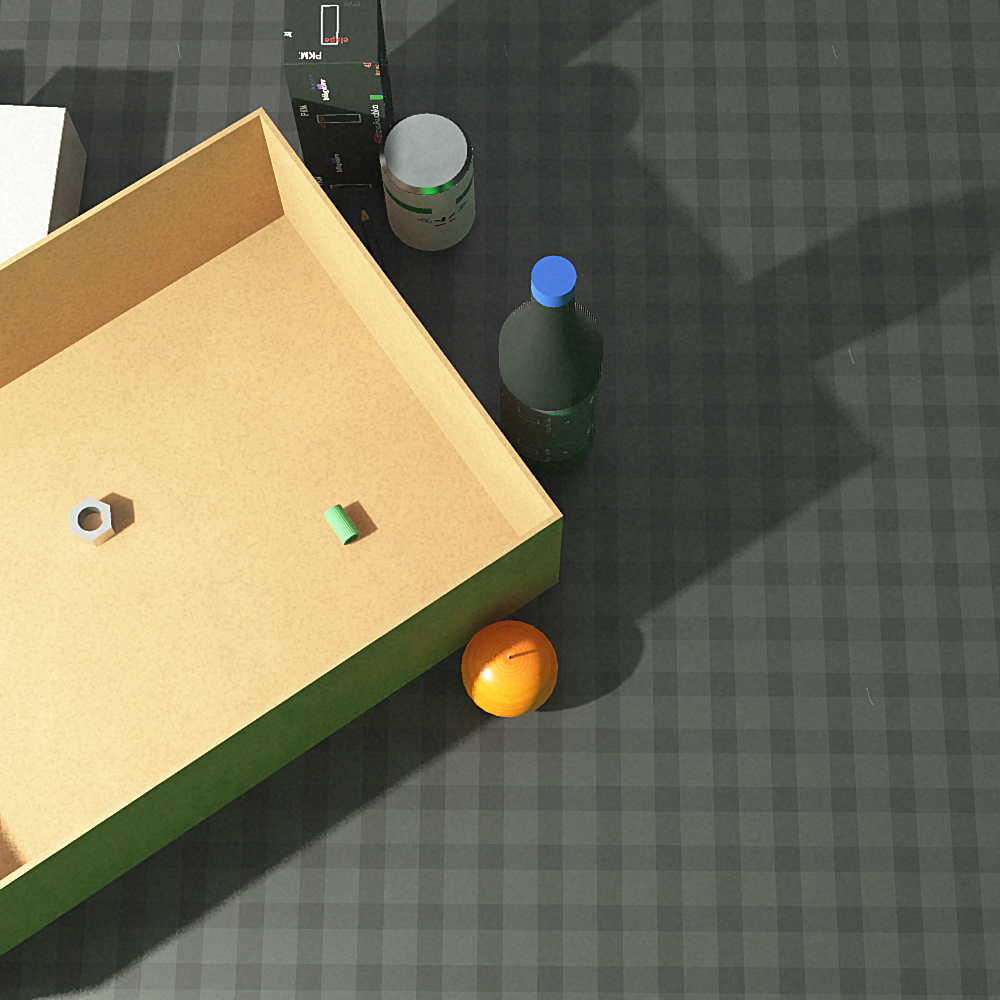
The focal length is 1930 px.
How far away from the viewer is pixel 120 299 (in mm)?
1580

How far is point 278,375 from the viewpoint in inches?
62.36

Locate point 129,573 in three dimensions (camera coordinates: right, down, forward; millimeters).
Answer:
(-294, 58, 1531)

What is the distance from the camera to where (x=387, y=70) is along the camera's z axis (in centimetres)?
157.2

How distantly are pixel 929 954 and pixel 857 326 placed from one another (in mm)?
509

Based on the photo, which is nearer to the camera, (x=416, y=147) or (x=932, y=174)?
(x=416, y=147)

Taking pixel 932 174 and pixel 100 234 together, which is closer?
pixel 100 234

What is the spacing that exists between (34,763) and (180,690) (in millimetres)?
124

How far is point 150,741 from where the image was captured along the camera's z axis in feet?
4.883

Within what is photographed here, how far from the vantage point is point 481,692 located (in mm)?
1447

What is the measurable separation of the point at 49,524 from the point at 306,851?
0.337 m

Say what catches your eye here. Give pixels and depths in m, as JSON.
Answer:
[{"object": "can", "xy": [428, 180], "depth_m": 1.520}, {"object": "nut", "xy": [83, 513], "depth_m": 1.538}]

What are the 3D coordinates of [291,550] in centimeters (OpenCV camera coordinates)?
(-16.6, 4.0, 153.6)

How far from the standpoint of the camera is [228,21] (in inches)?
66.70

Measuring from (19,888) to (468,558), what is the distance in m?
0.432

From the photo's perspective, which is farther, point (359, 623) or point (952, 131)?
point (952, 131)

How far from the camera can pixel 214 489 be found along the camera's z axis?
1553mm

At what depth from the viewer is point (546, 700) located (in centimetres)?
149.9
